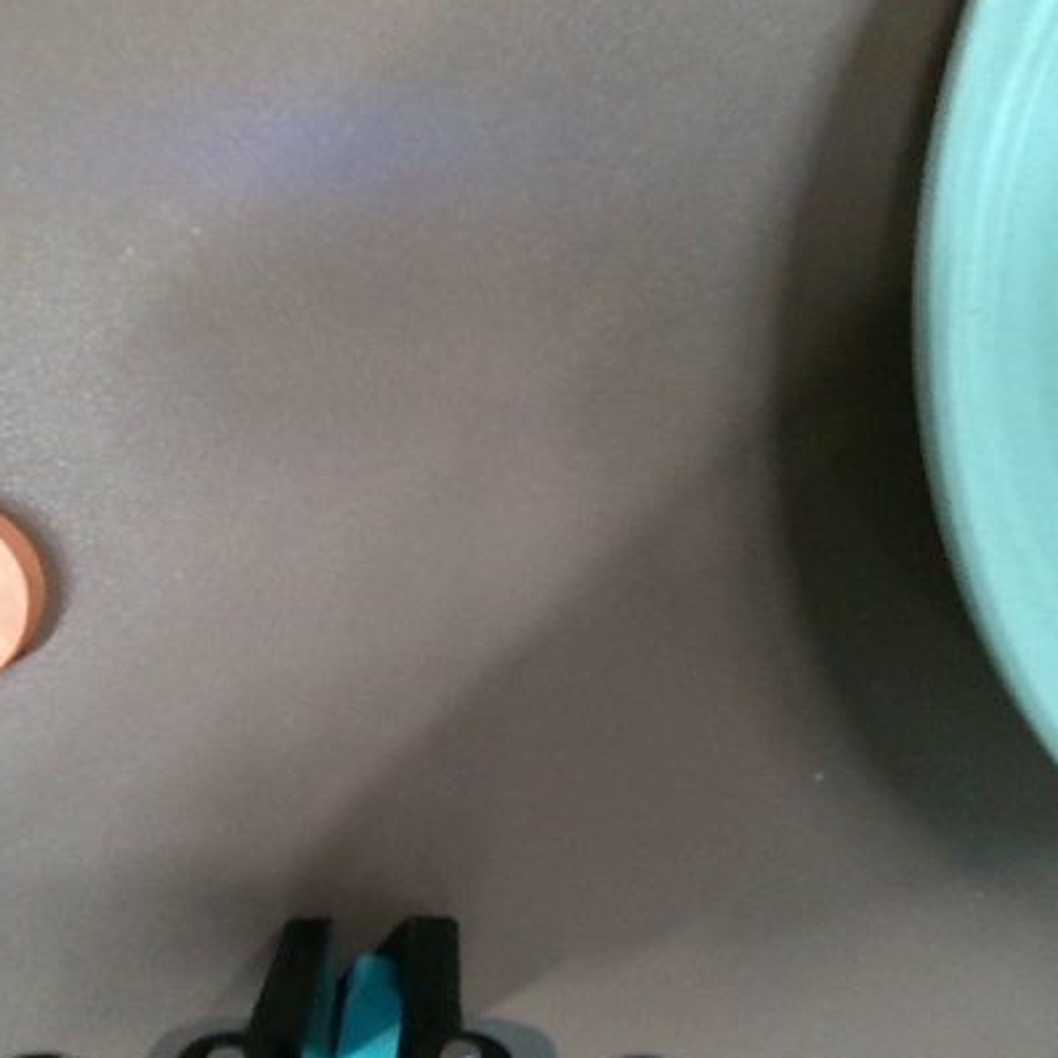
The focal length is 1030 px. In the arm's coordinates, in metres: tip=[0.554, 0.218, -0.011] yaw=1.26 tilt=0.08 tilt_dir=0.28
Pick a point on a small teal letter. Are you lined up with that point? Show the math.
Small teal letter: at (365, 1043)
Where the gripper would land: (380, 982)
Gap right in the image: about -0.002 m
Gap up in the image: about -0.002 m
Image right, in the arm's axes = (cos(yaw), sin(yaw)) = (cos(1.26), sin(1.26)) = (0.306, 0.952)
Image up, in the arm's axes = (-sin(yaw), cos(yaw)) = (-0.952, 0.306)
Move = gap right * image right + gap up * image up = -0.002 * (0.306, 0.952) + (-0.002) * (-0.952, 0.306) = (0.001, -0.003) m
Goal = tip + move = (0.554, 0.218) + (0.001, -0.003) = (0.555, 0.215) m
Length of the move = sqrt(0.001^2 + (-0.003)^2) = 0.003 m
Lined up (within 0.02 m)? 0.003 < 0.02, so yes
